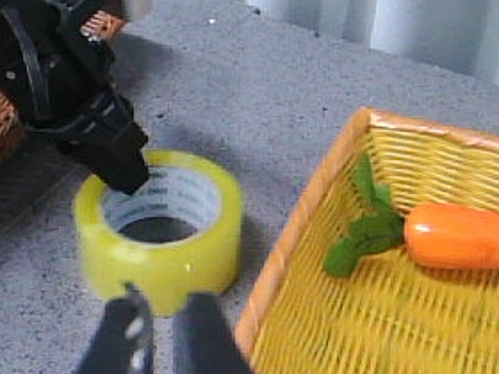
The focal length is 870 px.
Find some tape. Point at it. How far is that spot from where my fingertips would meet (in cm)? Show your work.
Where the fingertips would meet: pixel (156, 356), depth ≈ 11.7 cm
Tape: pixel (189, 202), depth ≈ 60.8 cm
Ahead = object depth - fingertip depth = 60.8 - 11.7 = 49.1 cm
Right of the fingertips ≈ 2.6 cm
Down from the fingertips ≈ 2.5 cm
Total distance = sqrt(ahead^2 + right^2 + down^2) = sqrt(49.1^2 + 2.6^2 + 2.5^2) = 49.2 cm
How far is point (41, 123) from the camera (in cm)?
53.5
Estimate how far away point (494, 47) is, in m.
0.784
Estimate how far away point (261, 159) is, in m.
0.679
